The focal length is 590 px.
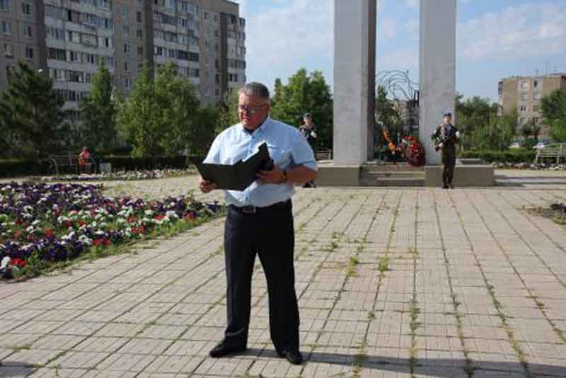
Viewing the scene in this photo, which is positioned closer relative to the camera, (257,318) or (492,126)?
(257,318)

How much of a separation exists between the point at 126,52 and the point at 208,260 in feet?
223

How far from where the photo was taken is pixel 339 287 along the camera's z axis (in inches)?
224

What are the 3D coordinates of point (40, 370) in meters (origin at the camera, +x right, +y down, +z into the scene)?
(-1.57, 1.18, 3.83)

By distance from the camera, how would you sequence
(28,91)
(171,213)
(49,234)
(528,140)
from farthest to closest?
(528,140) > (28,91) > (171,213) > (49,234)

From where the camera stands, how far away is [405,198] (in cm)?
1284

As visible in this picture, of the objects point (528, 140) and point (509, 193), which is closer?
point (509, 193)

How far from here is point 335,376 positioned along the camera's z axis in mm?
3654

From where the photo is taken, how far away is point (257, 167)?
3.51m

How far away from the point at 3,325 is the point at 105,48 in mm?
64699

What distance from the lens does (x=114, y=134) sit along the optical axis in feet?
167

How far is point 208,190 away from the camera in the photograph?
3855 mm

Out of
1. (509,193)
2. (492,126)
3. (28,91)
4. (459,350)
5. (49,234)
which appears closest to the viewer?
(459,350)

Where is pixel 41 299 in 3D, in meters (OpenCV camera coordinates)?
(-2.24, 1.03, 5.49)

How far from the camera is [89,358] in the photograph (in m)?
4.02

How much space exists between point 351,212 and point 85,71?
57497mm

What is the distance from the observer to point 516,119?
79.7 metres

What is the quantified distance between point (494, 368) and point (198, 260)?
4.06 m

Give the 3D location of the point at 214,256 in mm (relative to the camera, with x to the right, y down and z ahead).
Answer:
(-847, 830, 7258)

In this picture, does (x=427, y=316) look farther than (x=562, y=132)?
No

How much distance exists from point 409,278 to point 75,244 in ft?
14.1

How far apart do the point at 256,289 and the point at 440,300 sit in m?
1.73

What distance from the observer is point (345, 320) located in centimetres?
472
